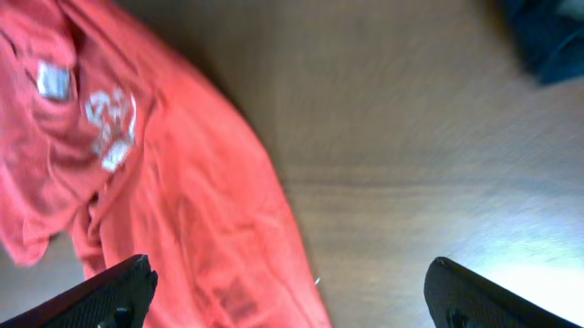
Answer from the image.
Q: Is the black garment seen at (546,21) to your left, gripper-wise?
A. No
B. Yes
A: A.
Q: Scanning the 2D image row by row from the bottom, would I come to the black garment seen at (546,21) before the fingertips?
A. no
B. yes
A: A.
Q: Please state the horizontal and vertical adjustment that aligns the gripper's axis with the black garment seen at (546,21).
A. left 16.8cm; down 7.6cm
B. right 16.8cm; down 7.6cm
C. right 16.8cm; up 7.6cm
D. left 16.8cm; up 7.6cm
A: C.
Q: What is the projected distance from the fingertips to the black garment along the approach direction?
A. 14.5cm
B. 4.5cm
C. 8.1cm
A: A.
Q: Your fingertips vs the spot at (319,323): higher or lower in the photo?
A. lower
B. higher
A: B.
